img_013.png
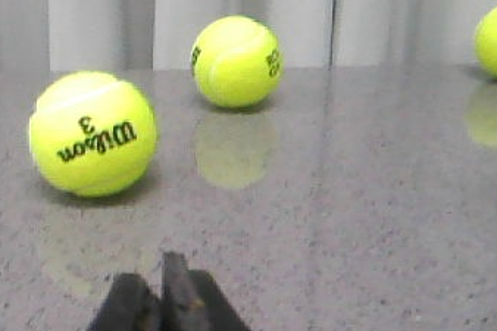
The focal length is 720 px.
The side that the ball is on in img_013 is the left.
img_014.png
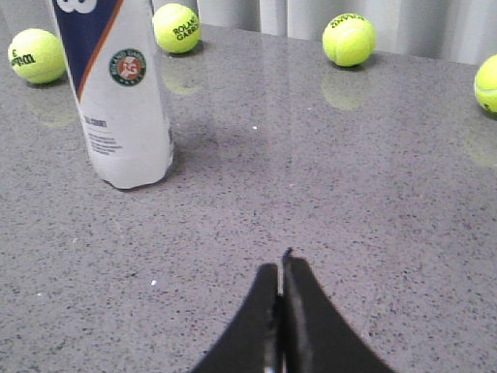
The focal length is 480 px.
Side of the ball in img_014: right.
